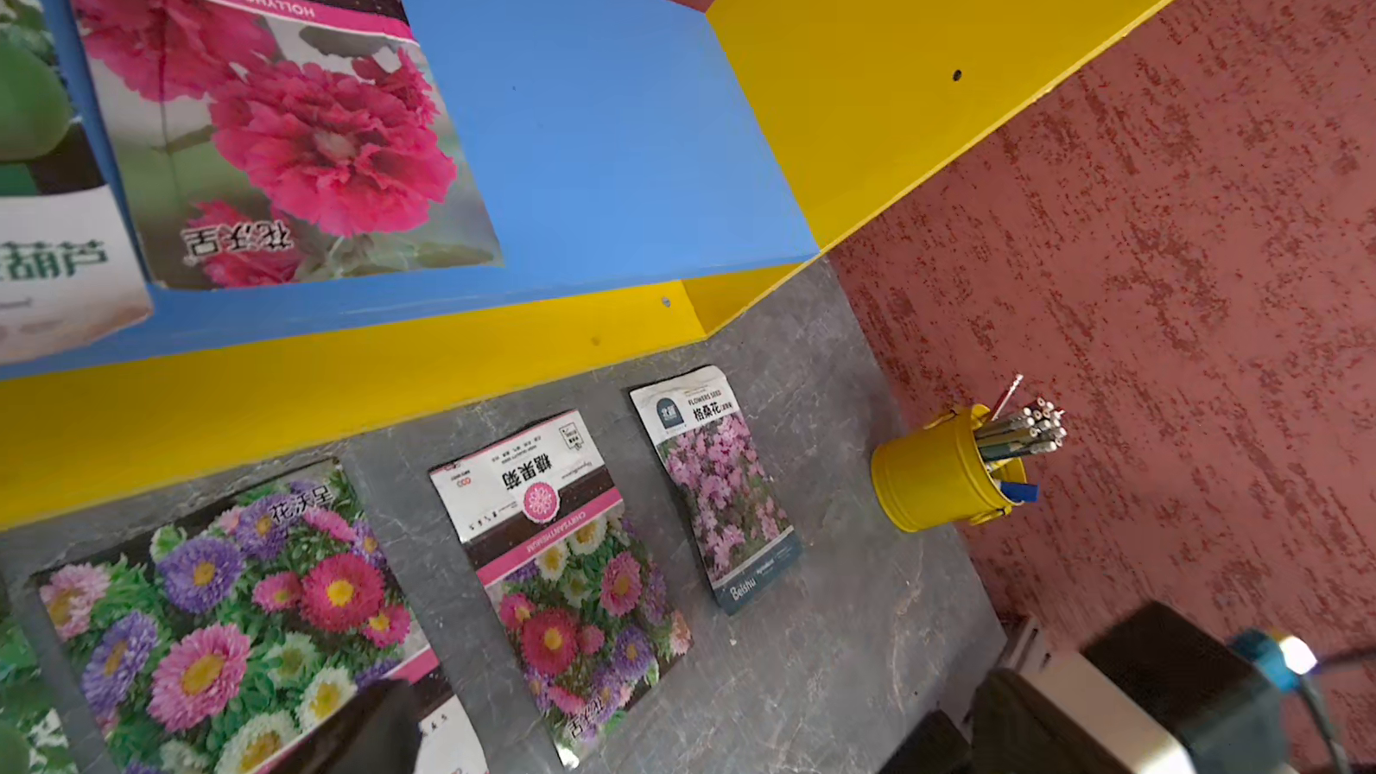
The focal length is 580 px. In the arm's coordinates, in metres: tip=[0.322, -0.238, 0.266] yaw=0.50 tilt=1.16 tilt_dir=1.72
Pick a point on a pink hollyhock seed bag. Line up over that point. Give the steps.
Pink hollyhock seed bag: at (274, 111)
Spot straight below the gripper: (342, 748)
Error right in the image ~ -0.103 m
Error up in the image ~ 0.171 m
Image right, in the arm's axes = (cos(yaw), sin(yaw)) = (cos(0.50), sin(0.50)) = (0.878, 0.479)
Image up, in the arm's axes = (-sin(yaw), cos(yaw)) = (-0.479, 0.878)
Move = error right * image right + error up * image up = -0.103 * (0.878, 0.479) + 0.171 * (-0.479, 0.878) = (-0.172, 0.101) m
Target = tip + move = (0.322, -0.238) + (-0.172, 0.101) = (0.150, -0.137) m
Distance to move = sqrt((-0.172)**2 + 0.101**2) = 0.199 m
Lined up before the move (within 0.02 m)? 0.199 >= 0.02, so no
